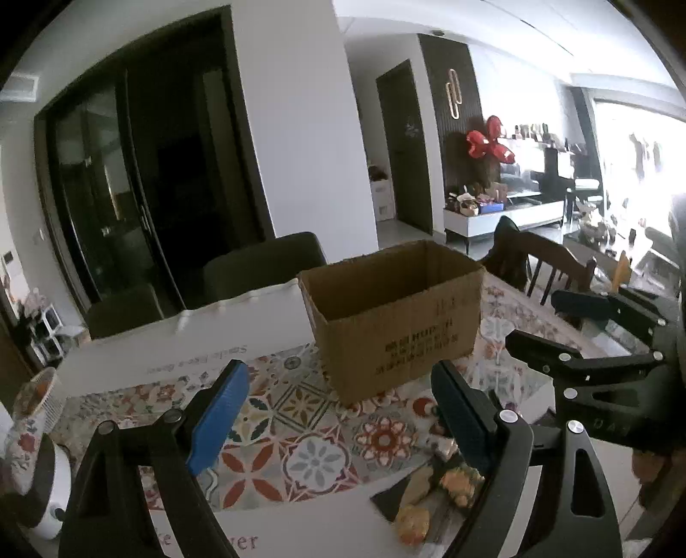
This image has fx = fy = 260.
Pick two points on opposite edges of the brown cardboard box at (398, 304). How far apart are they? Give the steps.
Real span ≈ 20.6 cm
Edge pixels: (384, 250), (418, 377)
Span in the image = √((418 - 384)² + (377 - 250)²) = 131 px
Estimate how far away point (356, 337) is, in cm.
29.0
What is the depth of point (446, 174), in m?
2.34
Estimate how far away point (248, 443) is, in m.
0.31
